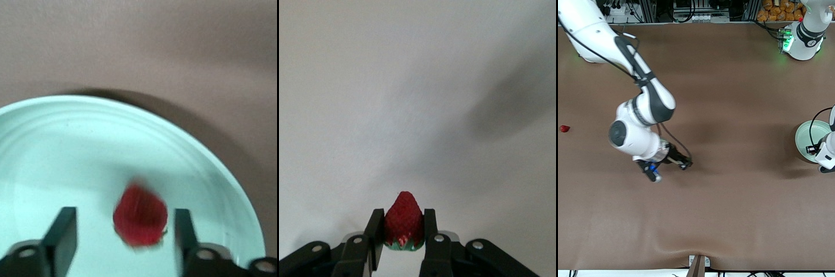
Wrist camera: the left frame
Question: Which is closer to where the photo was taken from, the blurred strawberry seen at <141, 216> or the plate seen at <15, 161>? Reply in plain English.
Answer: The blurred strawberry is closer.

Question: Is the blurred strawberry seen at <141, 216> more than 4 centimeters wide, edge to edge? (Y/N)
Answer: N

